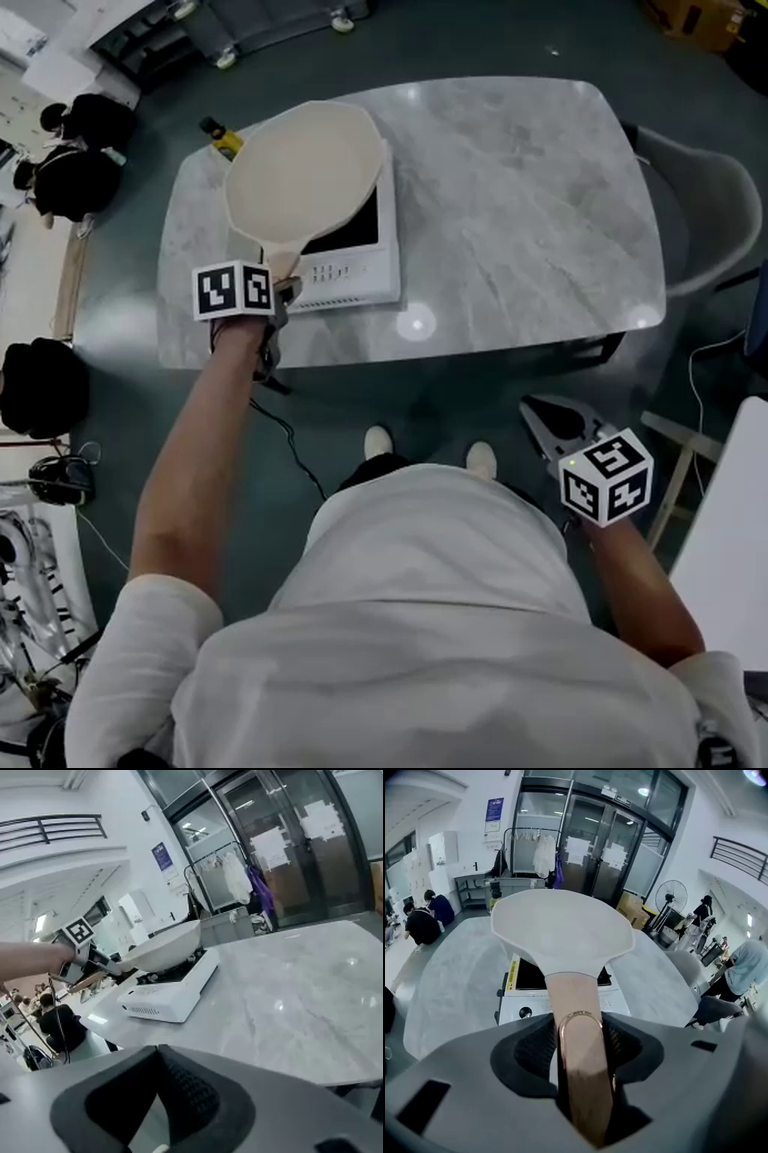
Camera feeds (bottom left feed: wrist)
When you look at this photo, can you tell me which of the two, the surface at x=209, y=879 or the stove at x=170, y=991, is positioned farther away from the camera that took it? surface at x=209, y=879
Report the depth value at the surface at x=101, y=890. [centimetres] 386.5
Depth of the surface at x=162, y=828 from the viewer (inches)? 97.3
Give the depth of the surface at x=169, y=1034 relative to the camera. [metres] 0.405
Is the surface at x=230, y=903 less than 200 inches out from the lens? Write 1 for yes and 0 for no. 1
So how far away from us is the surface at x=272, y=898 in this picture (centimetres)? 239.3
